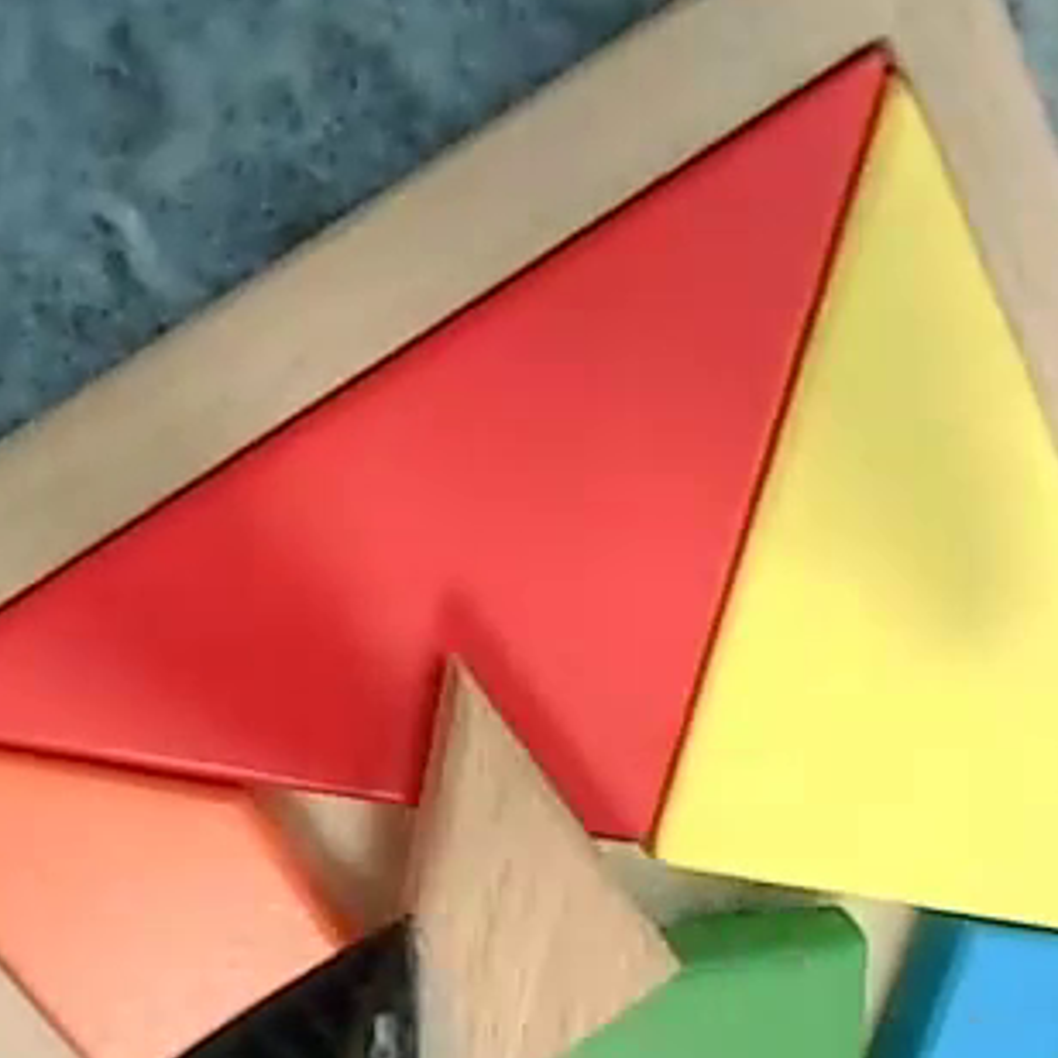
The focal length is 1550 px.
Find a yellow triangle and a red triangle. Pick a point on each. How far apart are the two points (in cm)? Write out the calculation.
Yellow triangle: pixel (929, 723), depth ~ 14.9 cm
Red triangle: pixel (523, 499), depth ~ 13.1 cm
Offset in the image plane ~ 4.4 cm
Depth offset = 14.9 - 13.1 = 1.8 cm
Straight-line distance = sqrt(offset in the image plane**2 + depth offset**2) = sqrt(4.4**2 + 1.8**2) = 4.8 cm
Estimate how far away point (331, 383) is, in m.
0.125
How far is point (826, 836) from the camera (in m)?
0.151
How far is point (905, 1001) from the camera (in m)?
0.165
